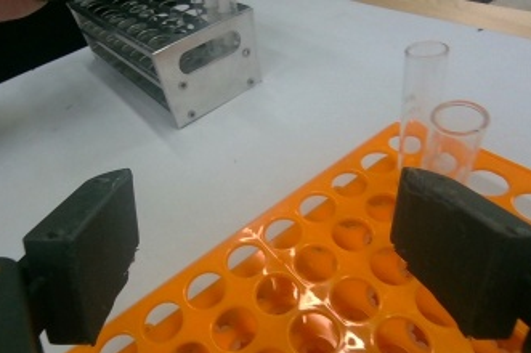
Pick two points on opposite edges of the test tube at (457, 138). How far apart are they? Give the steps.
Physical span ≈ 1.4 cm
Edge pixels: (431, 128), (479, 146)
Span in the image = √((479 - 431)² + (146 - 128)²) = 51 px
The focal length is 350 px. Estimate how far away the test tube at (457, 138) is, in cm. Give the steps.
Depth = focal length · physical span / span in the image = 350 · 1.4 / 51 = 9.6 cm
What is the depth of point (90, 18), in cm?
37.9
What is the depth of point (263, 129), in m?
0.303
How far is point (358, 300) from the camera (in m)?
0.142
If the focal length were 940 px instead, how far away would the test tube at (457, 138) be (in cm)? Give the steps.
Depth = focal length · physical span / span in the image = 940 · 1.4 / 51 = 25.8 cm
